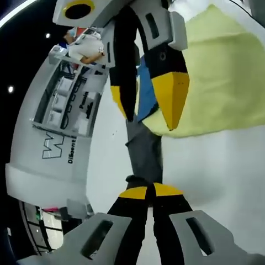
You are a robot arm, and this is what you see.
Comparing the yellow template at (x=229, y=77) and pixel (x=213, y=51), the smaller distance from the camera belongs to the yellow template at (x=229, y=77).
Pixel (x=84, y=111) lies at roughly 2602 millimetres from the camera.
The distance from the camera to pixel (x=84, y=135) comes out to 1967 millimetres.
